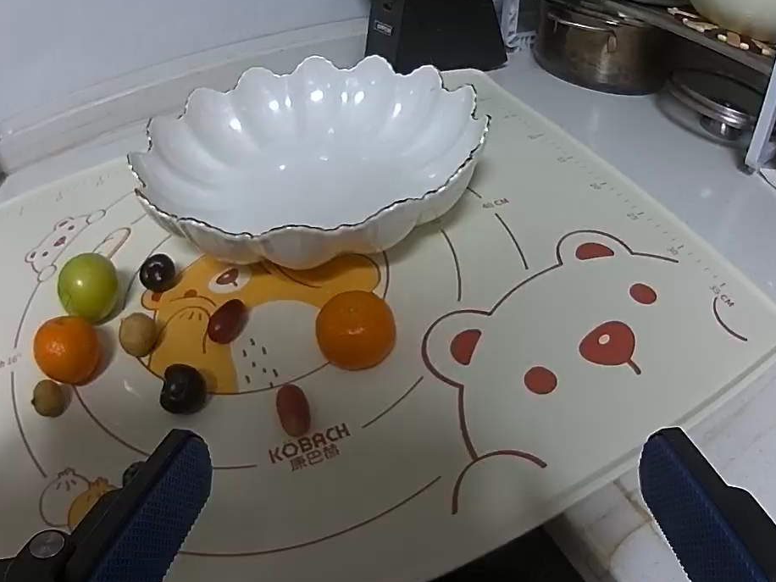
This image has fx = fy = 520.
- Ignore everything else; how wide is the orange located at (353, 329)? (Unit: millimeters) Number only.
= 45
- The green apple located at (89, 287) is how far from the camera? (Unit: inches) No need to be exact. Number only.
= 12
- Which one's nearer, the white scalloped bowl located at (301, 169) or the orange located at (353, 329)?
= orange
